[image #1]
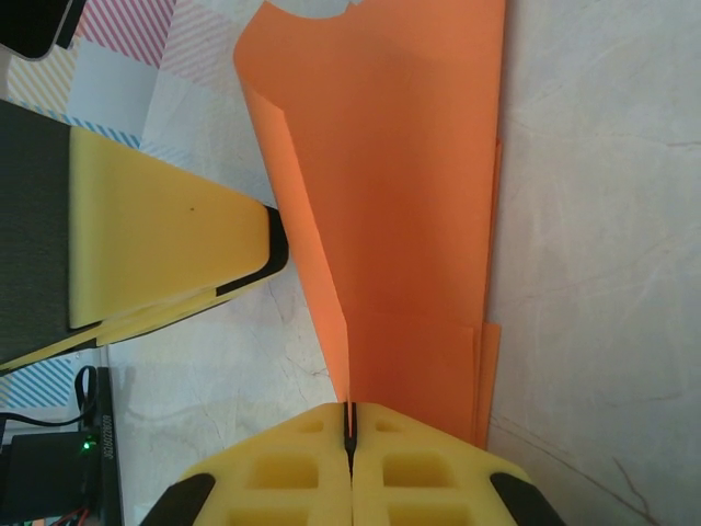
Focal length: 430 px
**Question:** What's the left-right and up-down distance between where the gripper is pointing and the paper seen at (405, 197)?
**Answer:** The in-plane displacement between the gripper axis and the paper seen at (405, 197) amounts to 0.5 inches to the right and 1.7 inches up.

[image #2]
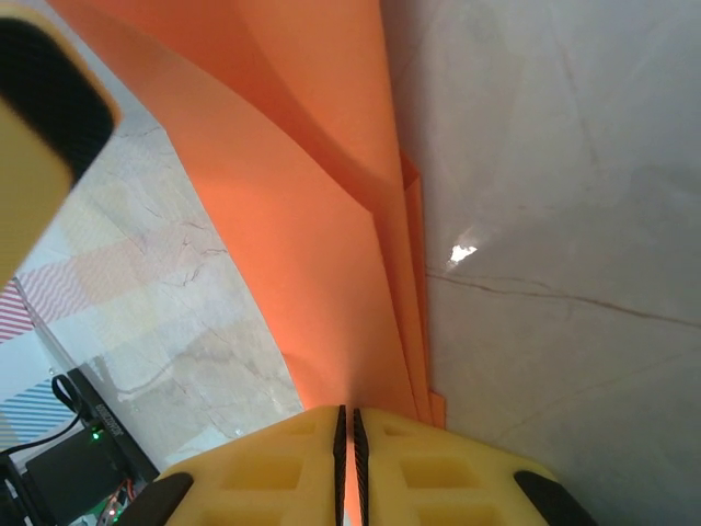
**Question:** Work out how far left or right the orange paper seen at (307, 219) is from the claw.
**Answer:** The left/right gap between the gripper fingers and the orange paper seen at (307, 219) measures 0.3 inches to the left.

